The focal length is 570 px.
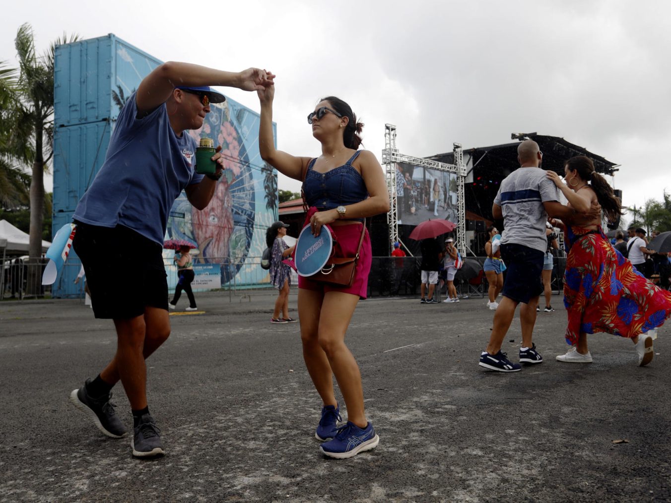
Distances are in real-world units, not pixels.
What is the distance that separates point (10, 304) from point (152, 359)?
12.8 metres

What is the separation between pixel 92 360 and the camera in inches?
216

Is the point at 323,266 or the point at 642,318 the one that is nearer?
the point at 323,266

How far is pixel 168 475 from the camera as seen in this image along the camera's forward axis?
228 centimetres

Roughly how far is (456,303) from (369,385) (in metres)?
9.51

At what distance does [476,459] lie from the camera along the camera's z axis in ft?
7.85

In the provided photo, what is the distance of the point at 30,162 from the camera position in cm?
2148

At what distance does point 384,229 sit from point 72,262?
14.1 m

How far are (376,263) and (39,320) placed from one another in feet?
30.8

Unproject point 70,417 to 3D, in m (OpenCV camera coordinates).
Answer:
(-1.54, 0.96, 3.30)

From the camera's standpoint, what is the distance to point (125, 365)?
259cm

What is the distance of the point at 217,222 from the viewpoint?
2350 centimetres

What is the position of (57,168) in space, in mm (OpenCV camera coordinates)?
(-9122, -2711, 18719)

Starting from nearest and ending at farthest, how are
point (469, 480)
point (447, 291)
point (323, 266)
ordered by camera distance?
point (469, 480), point (323, 266), point (447, 291)

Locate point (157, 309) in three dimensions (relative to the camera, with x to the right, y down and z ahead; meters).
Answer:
(-0.85, 0.27, 2.72)

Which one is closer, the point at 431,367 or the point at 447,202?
the point at 431,367

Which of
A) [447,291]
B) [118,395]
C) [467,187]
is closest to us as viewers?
[118,395]

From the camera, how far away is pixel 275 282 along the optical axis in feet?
30.0

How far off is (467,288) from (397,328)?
1017 centimetres

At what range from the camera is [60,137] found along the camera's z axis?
61.8 ft

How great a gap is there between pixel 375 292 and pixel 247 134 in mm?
12673

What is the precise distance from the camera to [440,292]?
712 inches

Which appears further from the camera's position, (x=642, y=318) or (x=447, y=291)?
(x=447, y=291)
